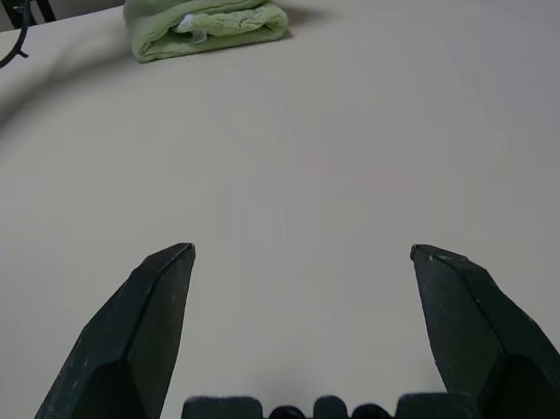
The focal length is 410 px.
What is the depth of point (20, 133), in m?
0.360
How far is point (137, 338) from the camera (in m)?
0.082
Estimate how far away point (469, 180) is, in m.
0.276
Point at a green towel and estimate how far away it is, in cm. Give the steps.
Location: (216, 11)
Opposite edges: (127, 26), (271, 2)
Size in the image = √((271 - 127)² + (26 - 2)²) = 146 px
Real size ≈ 17.8 cm
Distance from the camera = focal length × real size / size in the image = 410 × 17.8 / 146 = 50.0 cm
